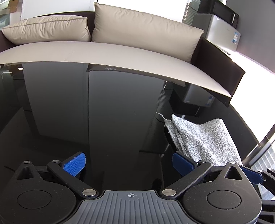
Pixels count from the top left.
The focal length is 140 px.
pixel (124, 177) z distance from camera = 157mm
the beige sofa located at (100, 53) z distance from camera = 687mm
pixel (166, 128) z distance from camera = 251mm
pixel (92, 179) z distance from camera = 144mm
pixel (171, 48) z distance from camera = 1074mm
